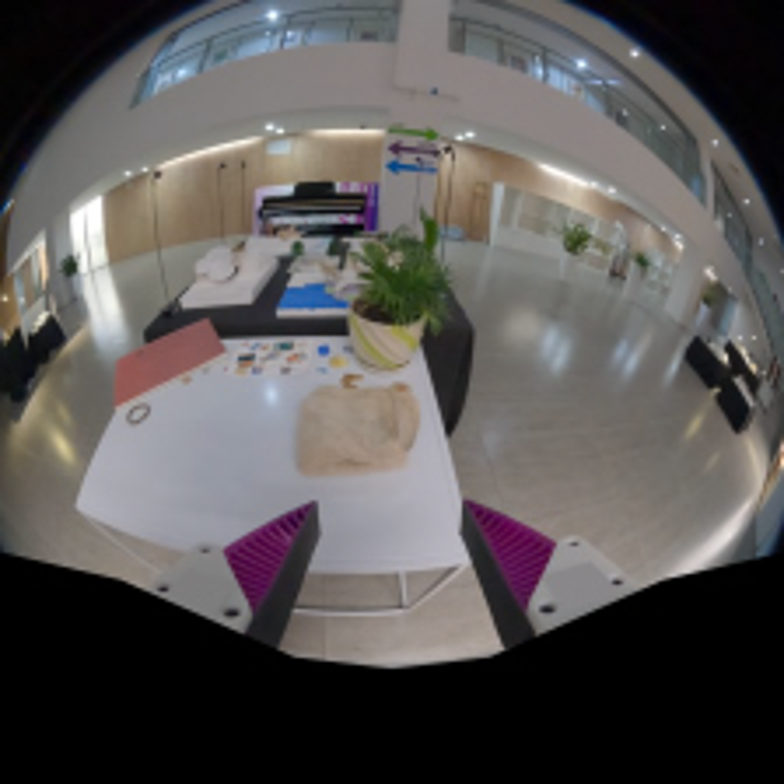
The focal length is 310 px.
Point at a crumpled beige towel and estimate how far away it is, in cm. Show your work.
Location: (358, 428)
Endpoints: (295, 427), (418, 427)
Size in pixels = 418 − 295 = 123 px
Actual size ≈ 23.4 cm
Depth = focal length × actual size / size in pixels = 310 × 23.4 / 123 = 59.0 cm
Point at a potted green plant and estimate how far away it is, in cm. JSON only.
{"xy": [400, 288], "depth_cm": 59.5}
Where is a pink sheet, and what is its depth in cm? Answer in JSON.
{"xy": [166, 362], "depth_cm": 68.2}
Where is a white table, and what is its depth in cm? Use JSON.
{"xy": [246, 456], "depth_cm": 51.7}
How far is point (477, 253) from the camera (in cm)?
474.4
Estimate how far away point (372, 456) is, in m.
0.517
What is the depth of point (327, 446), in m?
0.528
